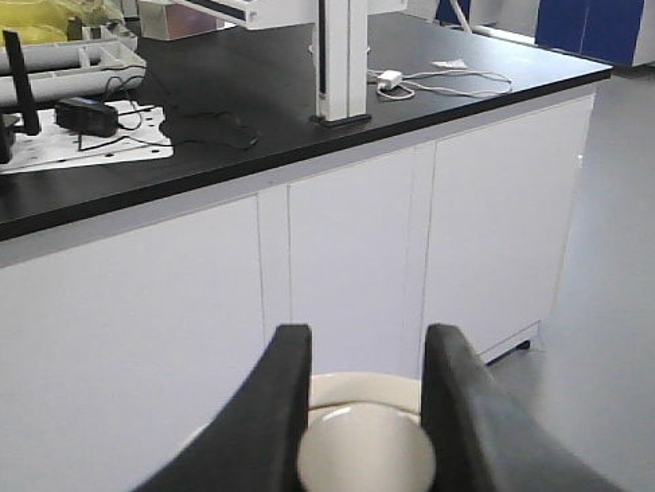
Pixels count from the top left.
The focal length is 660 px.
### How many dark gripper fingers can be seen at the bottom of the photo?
Two

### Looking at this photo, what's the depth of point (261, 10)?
1.04 metres.

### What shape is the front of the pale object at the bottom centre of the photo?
Round

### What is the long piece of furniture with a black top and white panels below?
A workbench

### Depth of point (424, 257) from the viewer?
1.40 metres.

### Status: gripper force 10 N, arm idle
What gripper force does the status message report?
The reported gripper force is 10 N.

